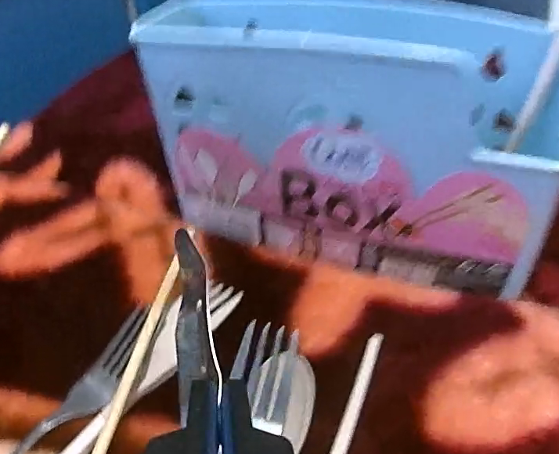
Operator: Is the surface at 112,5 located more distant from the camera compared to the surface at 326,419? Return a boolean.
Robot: True
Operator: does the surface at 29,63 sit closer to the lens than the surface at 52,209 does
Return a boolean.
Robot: False
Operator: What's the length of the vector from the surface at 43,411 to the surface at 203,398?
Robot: 110 millimeters
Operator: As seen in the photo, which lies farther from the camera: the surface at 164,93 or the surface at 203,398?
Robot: The surface at 164,93
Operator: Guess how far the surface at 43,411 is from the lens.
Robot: 171 millimeters
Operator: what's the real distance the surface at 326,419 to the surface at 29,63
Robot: 625 millimeters
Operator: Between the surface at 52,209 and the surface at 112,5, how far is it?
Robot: 461 millimeters
